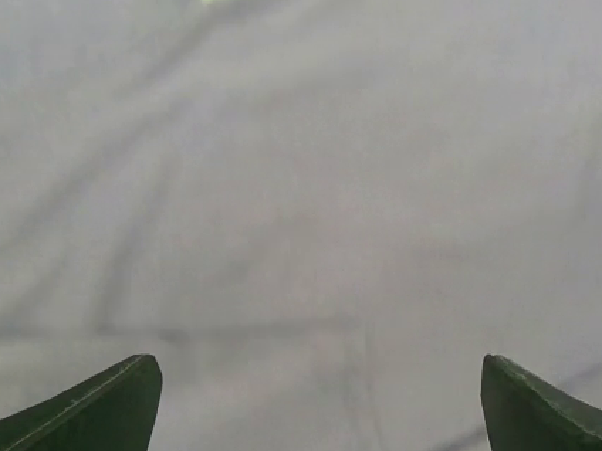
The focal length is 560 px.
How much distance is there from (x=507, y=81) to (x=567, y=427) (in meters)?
0.269

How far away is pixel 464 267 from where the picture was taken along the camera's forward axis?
29.8 centimetres

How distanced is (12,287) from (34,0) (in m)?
0.132

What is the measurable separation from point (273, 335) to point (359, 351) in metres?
0.046

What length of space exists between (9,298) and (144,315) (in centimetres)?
5.8

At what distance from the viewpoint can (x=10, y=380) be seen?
25.0 centimetres

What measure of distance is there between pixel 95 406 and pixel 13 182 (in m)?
0.183

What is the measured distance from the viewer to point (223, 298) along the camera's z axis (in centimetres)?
27.2

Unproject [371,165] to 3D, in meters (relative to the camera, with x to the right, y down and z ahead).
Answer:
(0.038, -0.032, 0.295)

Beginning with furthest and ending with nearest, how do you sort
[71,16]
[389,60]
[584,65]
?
[584,65], [389,60], [71,16]

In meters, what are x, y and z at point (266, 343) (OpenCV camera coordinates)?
(-0.017, 0.059, 0.272)

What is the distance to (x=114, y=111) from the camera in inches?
10.77

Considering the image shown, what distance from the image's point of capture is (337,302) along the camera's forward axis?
282mm

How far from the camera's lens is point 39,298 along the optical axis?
0.842 ft

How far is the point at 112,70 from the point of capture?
27.6 centimetres

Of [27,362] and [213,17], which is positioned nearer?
[27,362]

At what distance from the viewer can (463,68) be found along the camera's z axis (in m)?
0.313

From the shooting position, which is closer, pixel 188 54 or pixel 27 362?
pixel 27 362

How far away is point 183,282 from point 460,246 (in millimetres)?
148

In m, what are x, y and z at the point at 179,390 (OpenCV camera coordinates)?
(-0.057, 0.079, 0.262)

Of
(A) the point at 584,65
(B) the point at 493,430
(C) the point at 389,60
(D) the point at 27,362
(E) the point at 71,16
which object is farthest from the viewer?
(A) the point at 584,65

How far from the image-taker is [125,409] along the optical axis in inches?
4.92

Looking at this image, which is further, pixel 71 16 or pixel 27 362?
pixel 71 16
